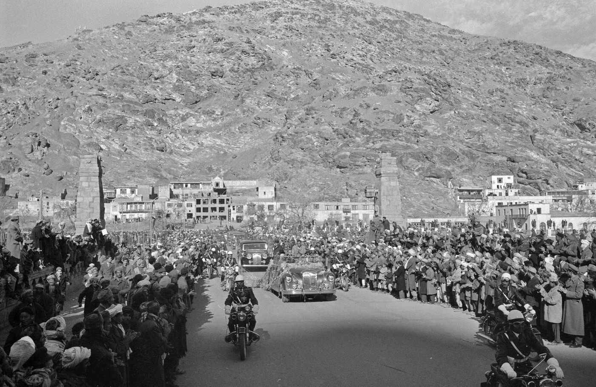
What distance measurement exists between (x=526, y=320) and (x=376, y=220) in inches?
778

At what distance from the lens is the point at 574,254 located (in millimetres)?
11523

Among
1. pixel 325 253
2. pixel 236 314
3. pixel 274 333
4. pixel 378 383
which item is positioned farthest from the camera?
pixel 325 253

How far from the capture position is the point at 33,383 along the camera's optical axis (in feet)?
12.5

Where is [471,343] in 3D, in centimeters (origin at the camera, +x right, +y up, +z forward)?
(325, -283, 958)

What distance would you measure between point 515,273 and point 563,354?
2540mm

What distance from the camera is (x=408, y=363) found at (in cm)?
814

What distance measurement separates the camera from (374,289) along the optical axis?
19.1 m

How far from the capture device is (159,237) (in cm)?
5153

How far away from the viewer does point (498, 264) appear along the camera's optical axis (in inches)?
457

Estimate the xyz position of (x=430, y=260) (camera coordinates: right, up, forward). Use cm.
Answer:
(389, -196, 1501)

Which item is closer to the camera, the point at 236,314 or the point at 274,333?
the point at 236,314

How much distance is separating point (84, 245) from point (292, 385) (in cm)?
1625

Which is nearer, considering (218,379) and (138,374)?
(138,374)

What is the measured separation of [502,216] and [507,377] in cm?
7243

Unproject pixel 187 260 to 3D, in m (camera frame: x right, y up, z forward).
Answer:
(-4.28, -2.62, 19.83)

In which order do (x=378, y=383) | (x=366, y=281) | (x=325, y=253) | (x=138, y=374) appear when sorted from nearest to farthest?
(x=138, y=374), (x=378, y=383), (x=366, y=281), (x=325, y=253)

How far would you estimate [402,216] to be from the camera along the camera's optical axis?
1043 inches

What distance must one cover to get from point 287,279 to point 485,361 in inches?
323

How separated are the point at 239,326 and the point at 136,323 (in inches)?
118

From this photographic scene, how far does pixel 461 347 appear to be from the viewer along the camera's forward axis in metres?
9.27

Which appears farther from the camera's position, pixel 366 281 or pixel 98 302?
pixel 366 281

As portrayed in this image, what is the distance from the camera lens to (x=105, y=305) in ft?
20.8
